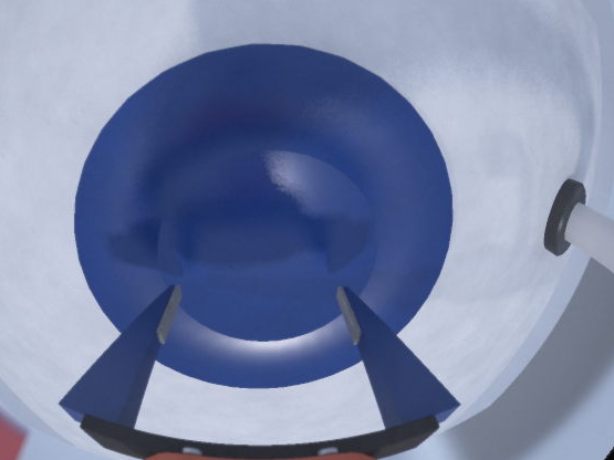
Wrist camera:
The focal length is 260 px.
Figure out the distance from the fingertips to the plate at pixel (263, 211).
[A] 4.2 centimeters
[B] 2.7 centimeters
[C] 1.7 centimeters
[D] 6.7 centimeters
A
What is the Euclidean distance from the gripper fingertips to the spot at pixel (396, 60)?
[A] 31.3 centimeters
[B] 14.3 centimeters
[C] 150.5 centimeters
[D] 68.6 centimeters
B
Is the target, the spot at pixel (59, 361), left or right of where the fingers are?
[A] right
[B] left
B
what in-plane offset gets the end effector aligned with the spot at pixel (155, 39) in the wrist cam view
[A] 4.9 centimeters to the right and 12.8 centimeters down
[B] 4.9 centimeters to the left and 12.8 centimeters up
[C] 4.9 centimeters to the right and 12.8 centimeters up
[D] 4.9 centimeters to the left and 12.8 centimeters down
B
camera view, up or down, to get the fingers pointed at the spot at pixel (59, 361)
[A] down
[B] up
A
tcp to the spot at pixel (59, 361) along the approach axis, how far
1.0 centimeters
